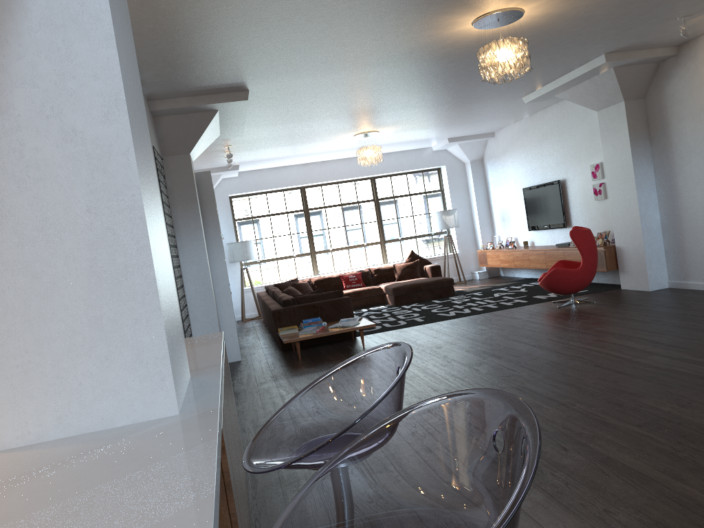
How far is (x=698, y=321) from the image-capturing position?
19.4 feet

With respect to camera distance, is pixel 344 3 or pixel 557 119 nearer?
pixel 344 3

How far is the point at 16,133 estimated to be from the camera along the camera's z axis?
1.79 metres

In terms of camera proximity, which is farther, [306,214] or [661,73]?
[306,214]

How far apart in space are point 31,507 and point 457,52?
577cm

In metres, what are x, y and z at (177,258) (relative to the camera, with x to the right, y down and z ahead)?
(-1.85, -0.05, 6.49)

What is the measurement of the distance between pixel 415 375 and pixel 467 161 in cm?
856

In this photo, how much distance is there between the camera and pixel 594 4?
208 inches

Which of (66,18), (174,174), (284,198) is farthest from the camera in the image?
(284,198)

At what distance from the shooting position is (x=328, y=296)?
8177 millimetres

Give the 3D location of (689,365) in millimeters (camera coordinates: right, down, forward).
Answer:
(2500, 752, 4519)

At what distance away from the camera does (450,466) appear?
114cm

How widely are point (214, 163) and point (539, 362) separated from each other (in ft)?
24.1

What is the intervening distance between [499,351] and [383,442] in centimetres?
495

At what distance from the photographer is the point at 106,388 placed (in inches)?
72.9

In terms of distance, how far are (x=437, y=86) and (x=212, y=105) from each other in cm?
282

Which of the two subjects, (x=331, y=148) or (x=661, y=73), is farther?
(x=331, y=148)

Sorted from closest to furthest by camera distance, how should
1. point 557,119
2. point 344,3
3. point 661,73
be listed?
1. point 344,3
2. point 661,73
3. point 557,119

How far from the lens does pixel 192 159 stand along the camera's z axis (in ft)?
24.0

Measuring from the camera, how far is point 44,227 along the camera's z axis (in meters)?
1.81

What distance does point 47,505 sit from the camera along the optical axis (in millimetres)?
1289

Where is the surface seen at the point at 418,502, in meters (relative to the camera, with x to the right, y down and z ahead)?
(0.12, 0.45, 1.15)

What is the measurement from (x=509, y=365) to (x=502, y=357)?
0.32 m
